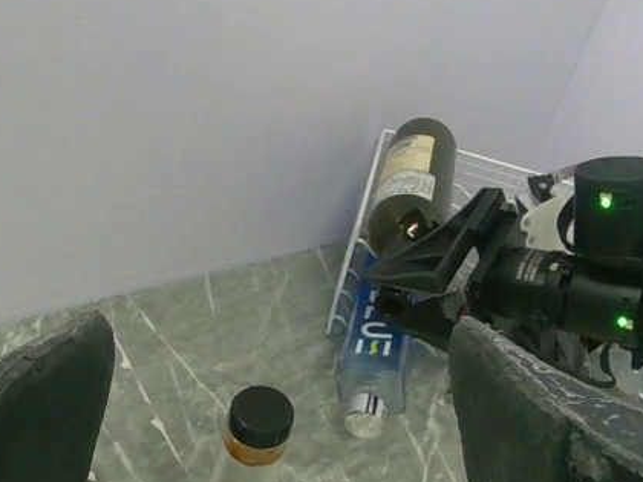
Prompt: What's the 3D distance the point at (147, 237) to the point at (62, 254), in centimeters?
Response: 8.4cm

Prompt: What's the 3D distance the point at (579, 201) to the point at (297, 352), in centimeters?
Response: 34.5cm

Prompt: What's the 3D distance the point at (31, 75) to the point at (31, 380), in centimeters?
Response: 46.4cm

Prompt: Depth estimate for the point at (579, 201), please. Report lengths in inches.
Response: 15.9in

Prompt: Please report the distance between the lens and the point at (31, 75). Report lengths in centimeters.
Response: 50.5cm

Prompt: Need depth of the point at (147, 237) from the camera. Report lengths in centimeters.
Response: 65.7cm

